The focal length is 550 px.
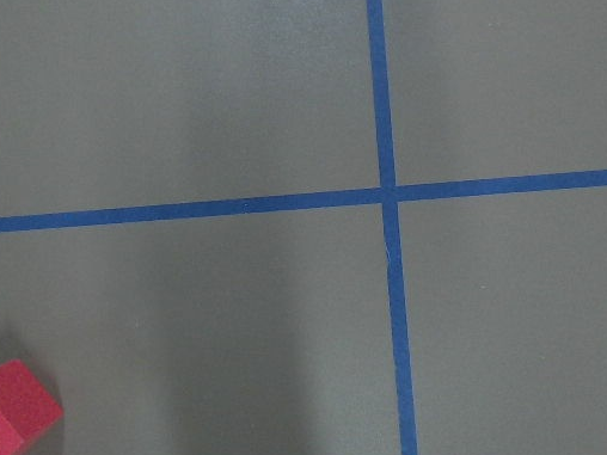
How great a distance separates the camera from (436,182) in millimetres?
353

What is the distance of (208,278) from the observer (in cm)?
36.1

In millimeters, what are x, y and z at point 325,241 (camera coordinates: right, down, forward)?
(14, 9, 357)

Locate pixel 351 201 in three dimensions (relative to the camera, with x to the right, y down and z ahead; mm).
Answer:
(31, -17, 356)

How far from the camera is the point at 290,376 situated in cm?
35.8

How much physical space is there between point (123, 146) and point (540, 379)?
1.003ft

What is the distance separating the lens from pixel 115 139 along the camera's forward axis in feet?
1.192

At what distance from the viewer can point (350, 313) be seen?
1.169 feet

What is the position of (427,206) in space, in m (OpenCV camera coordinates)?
(0.079, -0.014, 0.354)

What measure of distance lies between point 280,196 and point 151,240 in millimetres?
90

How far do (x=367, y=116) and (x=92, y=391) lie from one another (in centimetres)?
25.5

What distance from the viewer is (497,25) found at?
0.351 metres

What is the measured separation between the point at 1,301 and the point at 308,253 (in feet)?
0.687

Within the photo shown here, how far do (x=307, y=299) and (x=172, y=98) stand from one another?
0.524ft

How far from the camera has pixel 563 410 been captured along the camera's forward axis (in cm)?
35.0

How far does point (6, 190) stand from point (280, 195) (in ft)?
0.611

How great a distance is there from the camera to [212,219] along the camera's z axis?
36.1 centimetres

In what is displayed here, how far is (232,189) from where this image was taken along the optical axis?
14.15 inches
